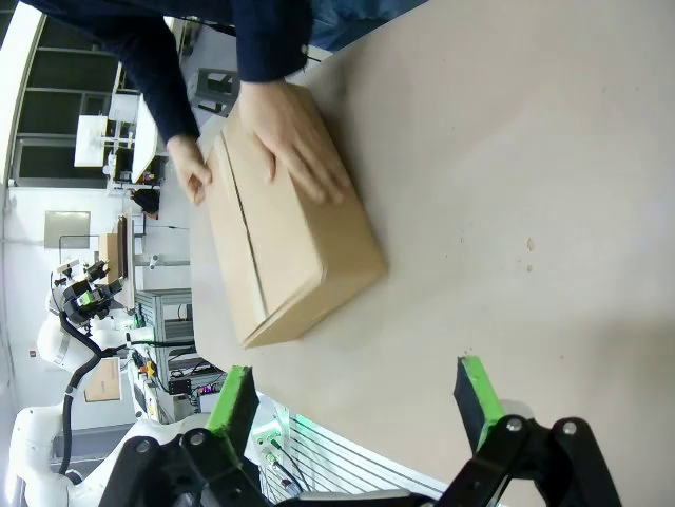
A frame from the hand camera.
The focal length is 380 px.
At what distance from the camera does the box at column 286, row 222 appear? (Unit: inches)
18 inches
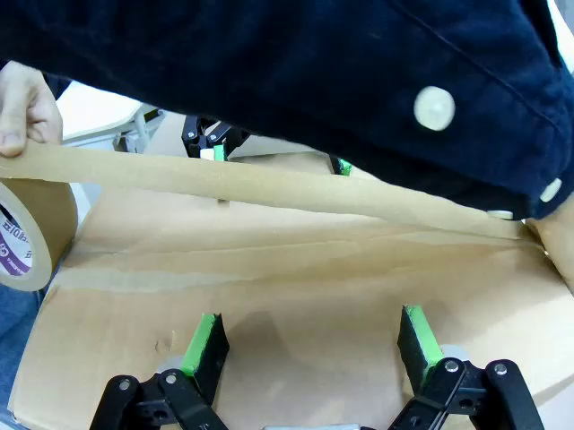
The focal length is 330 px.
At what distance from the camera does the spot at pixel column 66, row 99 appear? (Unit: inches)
38 inches
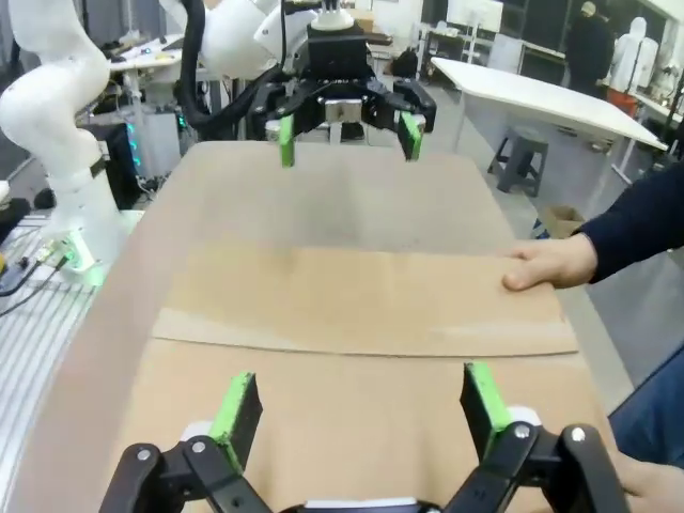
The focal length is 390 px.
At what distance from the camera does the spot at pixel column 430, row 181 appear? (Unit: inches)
27 inches
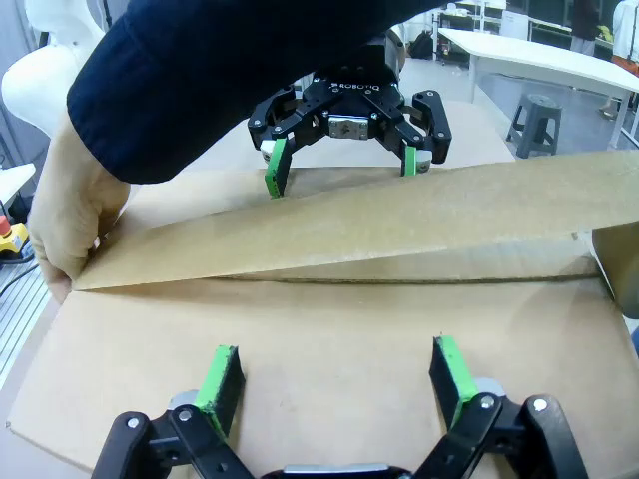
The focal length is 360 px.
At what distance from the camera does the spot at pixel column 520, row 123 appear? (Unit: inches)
92 inches
